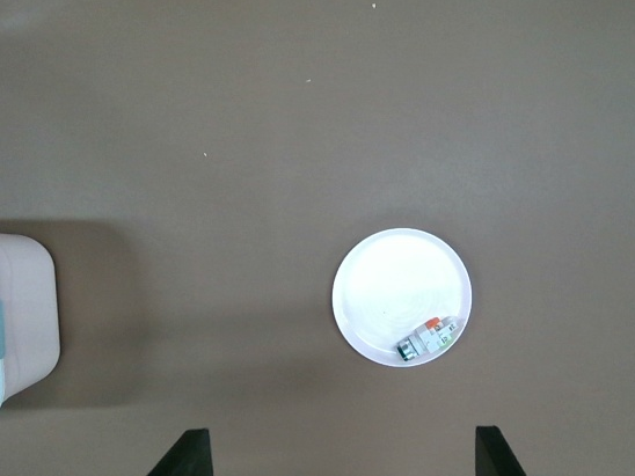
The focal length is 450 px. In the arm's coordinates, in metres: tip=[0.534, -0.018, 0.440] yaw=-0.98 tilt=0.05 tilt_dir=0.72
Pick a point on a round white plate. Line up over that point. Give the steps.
Round white plate: pixel (388, 277)
Going straight down, the gripper lands at: (364, 295)
Gap right in the image: about 0.033 m
Gap up in the image: about 0.024 m
Image right, in the arm's axes = (cos(yaw), sin(yaw)) = (cos(-0.98), sin(-0.98)) = (0.557, -0.830)
Image up, in the arm's axes = (-sin(yaw), cos(yaw)) = (0.830, 0.557)
Move = gap right * image right + gap up * image up = 0.033 * (0.557, -0.830) + 0.024 * (0.830, 0.557) = (0.038, -0.014) m
Goal = tip + move = (0.534, -0.018) + (0.038, -0.014) = (0.572, -0.032) m
Distance to move = sqrt(0.038^2 + (-0.014)^2) = 0.040 m
Already lined up (within 0.02 m)? 0.040 >= 0.02, so no
